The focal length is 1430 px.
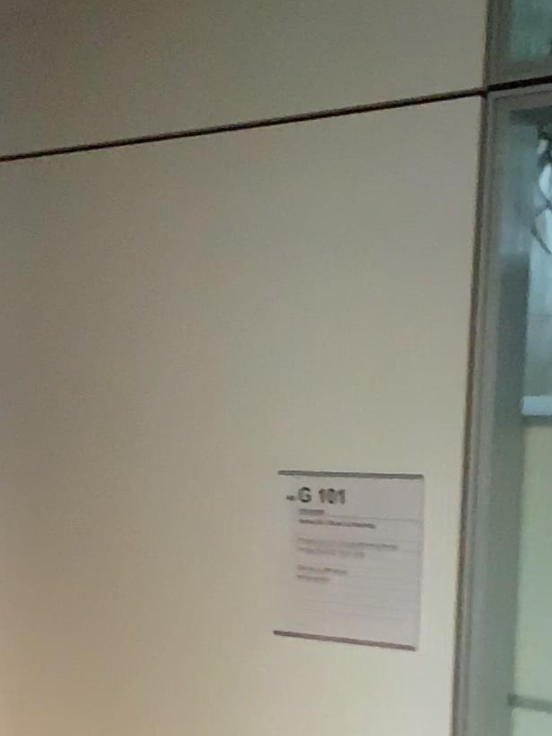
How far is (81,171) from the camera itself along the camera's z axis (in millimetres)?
2094

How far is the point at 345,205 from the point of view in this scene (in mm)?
1828

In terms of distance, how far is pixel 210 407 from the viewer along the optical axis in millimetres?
1926

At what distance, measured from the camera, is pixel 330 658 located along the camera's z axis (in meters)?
1.79

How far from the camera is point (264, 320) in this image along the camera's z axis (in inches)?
74.3

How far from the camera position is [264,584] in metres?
1.86

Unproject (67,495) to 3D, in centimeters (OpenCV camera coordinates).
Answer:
(-30, 18, 206)

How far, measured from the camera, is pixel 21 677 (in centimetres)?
210

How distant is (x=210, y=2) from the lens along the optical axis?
6.48 feet

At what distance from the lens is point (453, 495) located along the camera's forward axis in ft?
5.63
